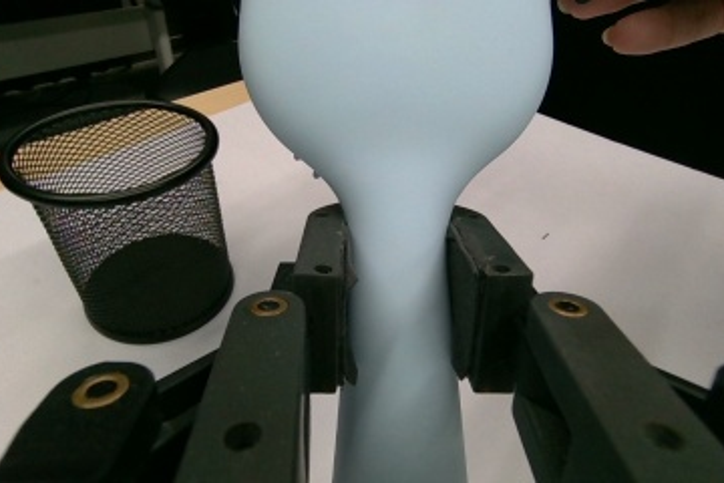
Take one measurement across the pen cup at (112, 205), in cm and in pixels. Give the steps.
True size ≈ 12.3 cm
Edge pixels: (101, 105), (128, 341)
Size in the image = sqrt((128 - 101)^2 + (341 - 105)^2) = 238 px
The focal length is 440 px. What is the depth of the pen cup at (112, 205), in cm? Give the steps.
Depth = focal length * true size / size in the image = 440 * 12.3 / 238 = 22.7 cm
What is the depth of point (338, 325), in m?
0.082
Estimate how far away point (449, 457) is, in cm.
9.5
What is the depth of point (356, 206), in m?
0.101
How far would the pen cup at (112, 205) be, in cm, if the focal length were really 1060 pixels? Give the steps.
Depth = focal length * true size / size in the image = 1060 * 12.3 / 238 = 54.8 cm
